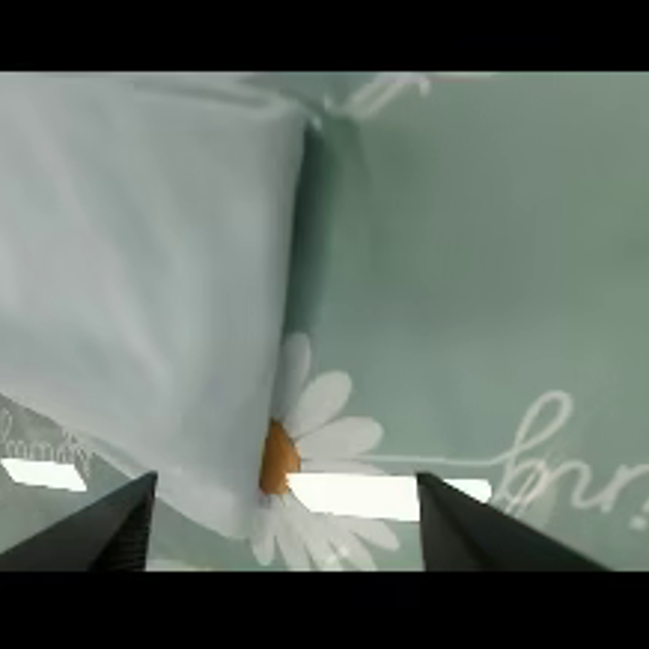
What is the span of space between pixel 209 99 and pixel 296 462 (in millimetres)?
148

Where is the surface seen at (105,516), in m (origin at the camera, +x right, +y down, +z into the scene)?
(-0.051, 0.045, 0.154)

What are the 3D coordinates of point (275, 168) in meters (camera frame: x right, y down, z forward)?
(-0.016, -0.052, 0.229)

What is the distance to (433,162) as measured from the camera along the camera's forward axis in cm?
20.7

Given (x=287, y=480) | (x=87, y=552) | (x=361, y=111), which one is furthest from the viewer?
(x=287, y=480)

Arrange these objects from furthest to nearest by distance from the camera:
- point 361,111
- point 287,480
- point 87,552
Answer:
point 287,480 → point 361,111 → point 87,552

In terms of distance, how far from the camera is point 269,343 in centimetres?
26.3

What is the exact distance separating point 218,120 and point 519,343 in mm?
124

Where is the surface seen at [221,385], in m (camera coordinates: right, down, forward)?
(-0.042, 0.025, 0.280)

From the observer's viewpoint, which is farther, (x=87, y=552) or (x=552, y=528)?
(x=552, y=528)

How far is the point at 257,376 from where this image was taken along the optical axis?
0.27 m

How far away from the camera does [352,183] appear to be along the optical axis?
225 millimetres

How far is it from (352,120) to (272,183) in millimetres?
34

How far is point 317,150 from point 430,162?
0.04 m

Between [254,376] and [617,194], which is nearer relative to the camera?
[617,194]

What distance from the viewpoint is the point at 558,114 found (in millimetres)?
184

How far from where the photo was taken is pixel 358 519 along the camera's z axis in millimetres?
281

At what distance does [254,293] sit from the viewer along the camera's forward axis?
10.04 inches

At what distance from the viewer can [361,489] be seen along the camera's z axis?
0.899 feet

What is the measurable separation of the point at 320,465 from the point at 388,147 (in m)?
0.13

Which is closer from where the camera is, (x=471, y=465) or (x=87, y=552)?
(x=87, y=552)

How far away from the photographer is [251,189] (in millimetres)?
237

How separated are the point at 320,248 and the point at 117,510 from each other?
0.12 m
